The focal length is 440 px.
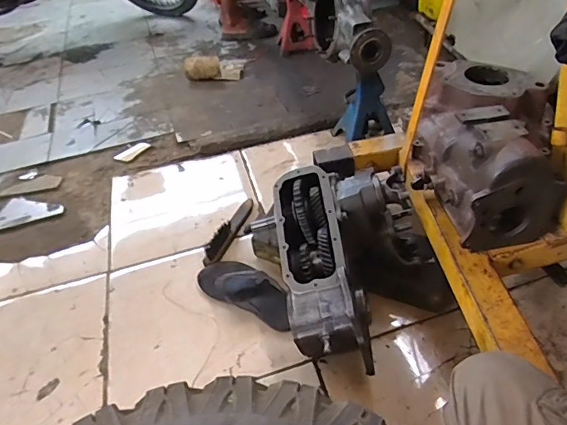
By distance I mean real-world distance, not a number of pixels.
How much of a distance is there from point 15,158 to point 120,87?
0.469 metres

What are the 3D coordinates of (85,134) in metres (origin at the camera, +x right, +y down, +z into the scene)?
(-0.656, -0.263, 1.571)

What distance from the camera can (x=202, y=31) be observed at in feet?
6.844

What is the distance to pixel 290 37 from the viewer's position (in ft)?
6.143

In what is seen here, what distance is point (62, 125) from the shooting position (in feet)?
5.328

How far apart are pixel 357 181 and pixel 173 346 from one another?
20.13 inches

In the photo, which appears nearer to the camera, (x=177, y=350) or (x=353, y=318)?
(x=353, y=318)

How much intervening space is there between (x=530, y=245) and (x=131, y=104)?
1.415 meters

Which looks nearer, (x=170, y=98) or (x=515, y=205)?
(x=515, y=205)

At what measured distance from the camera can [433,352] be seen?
2.819ft

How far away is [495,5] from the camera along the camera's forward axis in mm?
1288

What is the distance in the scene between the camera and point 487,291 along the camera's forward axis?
76.0cm

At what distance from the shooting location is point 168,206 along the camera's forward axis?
4.245 feet

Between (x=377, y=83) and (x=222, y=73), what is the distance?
28.53 inches

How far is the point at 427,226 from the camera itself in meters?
0.972

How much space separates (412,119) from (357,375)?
0.581m

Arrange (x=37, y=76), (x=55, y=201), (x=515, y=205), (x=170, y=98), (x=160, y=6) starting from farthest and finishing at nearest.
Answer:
1. (x=160, y=6)
2. (x=37, y=76)
3. (x=170, y=98)
4. (x=55, y=201)
5. (x=515, y=205)

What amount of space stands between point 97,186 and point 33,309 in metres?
0.424

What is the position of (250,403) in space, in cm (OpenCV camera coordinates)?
(-4.4, 27.2, 65.1)

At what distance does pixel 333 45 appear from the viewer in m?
1.320

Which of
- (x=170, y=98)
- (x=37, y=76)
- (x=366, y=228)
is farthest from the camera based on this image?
(x=37, y=76)

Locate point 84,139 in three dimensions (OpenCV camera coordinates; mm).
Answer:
(-652, -245, 1554)

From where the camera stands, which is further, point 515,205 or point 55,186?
point 55,186
